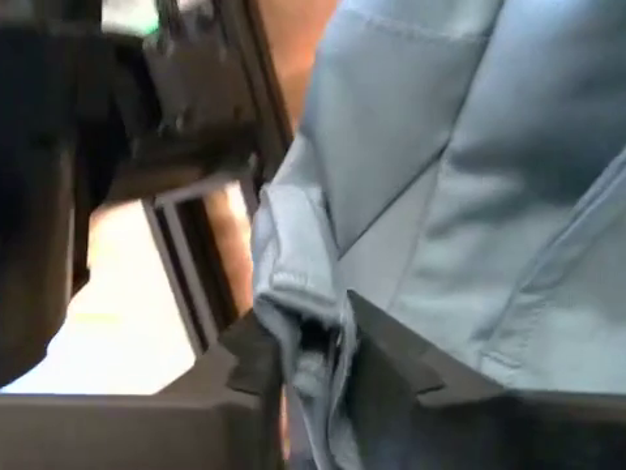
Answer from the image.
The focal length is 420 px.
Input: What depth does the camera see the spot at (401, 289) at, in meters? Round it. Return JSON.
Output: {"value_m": 0.14}
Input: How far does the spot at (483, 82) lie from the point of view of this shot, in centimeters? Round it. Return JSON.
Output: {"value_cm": 13}
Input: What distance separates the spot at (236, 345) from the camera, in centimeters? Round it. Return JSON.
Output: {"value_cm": 7}
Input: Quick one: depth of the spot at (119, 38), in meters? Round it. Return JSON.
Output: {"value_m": 0.10}
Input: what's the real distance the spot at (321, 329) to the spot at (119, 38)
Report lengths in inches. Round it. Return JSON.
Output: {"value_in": 3}
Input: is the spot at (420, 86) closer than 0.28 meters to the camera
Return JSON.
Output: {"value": true}
